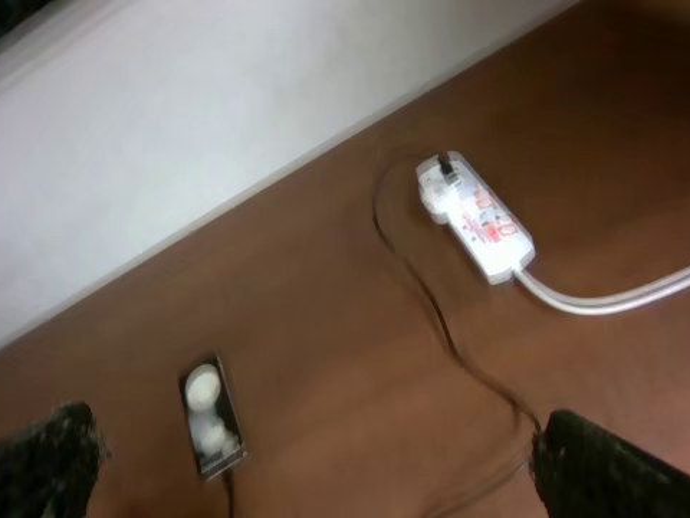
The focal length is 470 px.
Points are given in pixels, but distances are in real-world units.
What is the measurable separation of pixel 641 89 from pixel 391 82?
1.206ft

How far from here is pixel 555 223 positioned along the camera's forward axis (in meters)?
0.586

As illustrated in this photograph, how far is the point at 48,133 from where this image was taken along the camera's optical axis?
68.4 centimetres

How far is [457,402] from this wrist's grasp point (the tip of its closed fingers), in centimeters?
45.1

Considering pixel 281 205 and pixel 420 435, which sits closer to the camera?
pixel 420 435

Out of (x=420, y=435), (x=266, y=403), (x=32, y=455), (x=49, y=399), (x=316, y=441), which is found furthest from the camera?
(x=49, y=399)

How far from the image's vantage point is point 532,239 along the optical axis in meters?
0.585

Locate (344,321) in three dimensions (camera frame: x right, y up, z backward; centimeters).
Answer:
(-0.2, -8.3, -62.5)

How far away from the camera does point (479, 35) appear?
79.5cm

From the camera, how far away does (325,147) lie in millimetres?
854

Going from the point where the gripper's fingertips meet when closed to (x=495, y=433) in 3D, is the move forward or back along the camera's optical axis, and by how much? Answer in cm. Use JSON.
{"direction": "forward", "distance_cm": 38.3}

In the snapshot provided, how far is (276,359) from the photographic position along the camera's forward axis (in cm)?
63.4

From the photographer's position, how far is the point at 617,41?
2.361ft

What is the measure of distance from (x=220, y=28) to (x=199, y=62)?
60mm

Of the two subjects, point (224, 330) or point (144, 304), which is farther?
point (144, 304)

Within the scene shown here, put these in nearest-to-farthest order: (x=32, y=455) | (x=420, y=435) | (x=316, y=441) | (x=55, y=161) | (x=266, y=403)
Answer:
(x=32, y=455), (x=420, y=435), (x=316, y=441), (x=266, y=403), (x=55, y=161)

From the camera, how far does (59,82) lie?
25.38 inches

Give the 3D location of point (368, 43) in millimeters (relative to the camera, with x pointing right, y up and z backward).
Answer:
(37, 345, -748)

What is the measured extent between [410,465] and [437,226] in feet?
1.028

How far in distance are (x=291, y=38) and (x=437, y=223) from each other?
361 mm

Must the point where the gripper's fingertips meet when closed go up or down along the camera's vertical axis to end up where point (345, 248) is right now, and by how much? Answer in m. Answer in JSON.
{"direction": "up", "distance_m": 0.051}

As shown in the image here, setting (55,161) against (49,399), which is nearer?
(55,161)

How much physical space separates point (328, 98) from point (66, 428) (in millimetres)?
772

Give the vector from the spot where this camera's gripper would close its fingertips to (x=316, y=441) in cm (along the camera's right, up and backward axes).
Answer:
(-2.8, -17.8, -45.0)

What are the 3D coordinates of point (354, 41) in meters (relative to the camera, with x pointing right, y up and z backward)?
(0.014, 0.345, -0.738)

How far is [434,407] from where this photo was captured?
516 mm

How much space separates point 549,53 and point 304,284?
1.774 ft
